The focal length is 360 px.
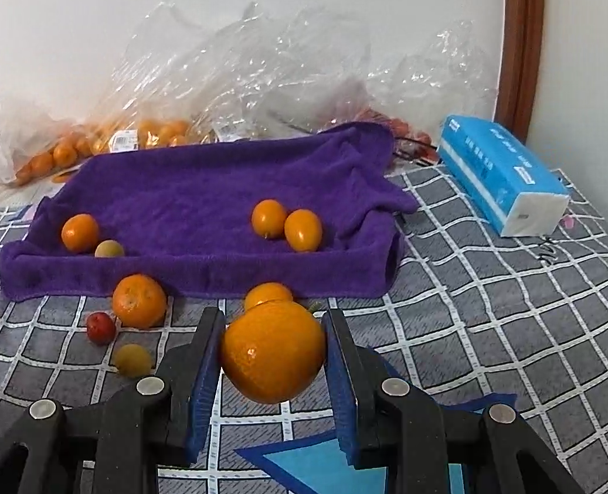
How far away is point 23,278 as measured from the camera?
0.839 ft

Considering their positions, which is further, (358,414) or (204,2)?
(204,2)

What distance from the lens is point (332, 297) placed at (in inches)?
10.76

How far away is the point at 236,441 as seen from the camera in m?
0.186

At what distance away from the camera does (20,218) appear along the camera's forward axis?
0.359m

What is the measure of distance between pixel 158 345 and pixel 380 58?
51.5cm

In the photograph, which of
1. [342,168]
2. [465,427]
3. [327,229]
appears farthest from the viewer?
[342,168]

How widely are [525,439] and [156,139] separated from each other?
0.494 metres

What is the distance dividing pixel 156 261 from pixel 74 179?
0.696 feet

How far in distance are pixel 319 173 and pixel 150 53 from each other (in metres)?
0.297

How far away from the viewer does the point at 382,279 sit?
0.271 meters

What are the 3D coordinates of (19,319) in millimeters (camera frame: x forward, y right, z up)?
(244, -251, -69)

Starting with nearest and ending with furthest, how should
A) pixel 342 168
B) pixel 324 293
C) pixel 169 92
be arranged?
pixel 324 293 → pixel 342 168 → pixel 169 92

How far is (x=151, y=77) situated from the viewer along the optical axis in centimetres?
44.1

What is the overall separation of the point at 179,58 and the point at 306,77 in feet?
0.650

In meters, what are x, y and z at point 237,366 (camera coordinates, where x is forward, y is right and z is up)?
(0.099, -0.018, -0.035)

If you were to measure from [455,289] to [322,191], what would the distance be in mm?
175

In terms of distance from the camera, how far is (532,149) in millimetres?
552

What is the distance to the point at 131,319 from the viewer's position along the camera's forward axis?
0.780 feet

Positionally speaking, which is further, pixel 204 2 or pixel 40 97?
pixel 40 97

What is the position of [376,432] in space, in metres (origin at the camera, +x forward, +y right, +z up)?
(0.072, 0.017, -0.041)

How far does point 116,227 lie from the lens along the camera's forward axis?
34.3 centimetres

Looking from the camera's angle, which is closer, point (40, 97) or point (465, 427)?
point (465, 427)
